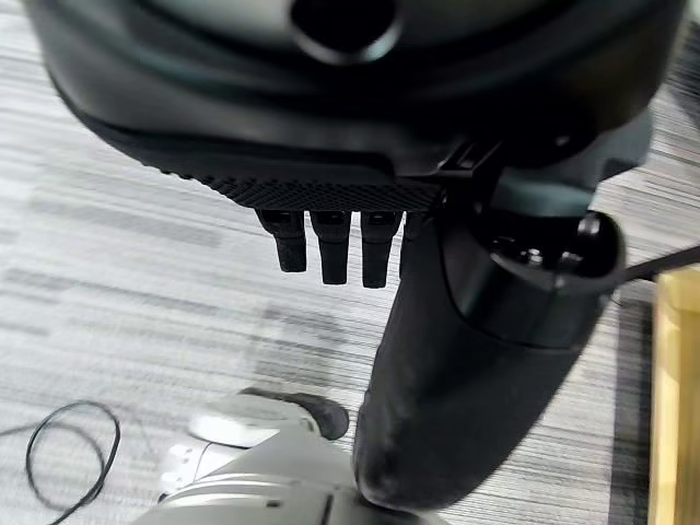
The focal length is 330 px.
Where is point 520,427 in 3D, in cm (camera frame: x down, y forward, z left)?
(3.4, 7.5, -3.5)

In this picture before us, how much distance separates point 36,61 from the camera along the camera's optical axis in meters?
0.573

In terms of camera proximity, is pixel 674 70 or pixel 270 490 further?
pixel 674 70

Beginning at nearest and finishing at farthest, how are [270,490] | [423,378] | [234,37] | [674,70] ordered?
[234,37] → [423,378] → [270,490] → [674,70]

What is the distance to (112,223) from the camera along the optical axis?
1.837ft

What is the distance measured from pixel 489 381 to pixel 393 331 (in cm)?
2.5

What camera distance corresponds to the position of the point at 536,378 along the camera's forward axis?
0.067m

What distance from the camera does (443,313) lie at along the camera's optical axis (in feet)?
0.217

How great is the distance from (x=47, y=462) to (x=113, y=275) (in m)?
0.302

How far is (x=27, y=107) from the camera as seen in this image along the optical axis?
0.563m

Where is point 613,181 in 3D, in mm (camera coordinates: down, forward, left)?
(-189, 672, -499)

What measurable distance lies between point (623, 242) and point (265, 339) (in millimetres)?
559

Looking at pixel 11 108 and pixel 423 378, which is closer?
pixel 423 378

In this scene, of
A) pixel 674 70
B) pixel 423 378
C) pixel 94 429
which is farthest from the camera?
pixel 674 70

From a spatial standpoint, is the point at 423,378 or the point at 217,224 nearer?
the point at 423,378

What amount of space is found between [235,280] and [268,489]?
1.515ft

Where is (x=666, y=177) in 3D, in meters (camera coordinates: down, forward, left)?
(-0.202, 0.693, -0.630)

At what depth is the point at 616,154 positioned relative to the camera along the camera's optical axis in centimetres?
6.1

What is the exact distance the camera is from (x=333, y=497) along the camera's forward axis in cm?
14.1

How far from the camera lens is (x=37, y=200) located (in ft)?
1.804

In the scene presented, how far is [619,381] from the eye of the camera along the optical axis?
0.616 meters

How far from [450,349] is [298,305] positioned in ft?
1.731

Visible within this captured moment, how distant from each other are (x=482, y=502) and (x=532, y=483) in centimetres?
9.4
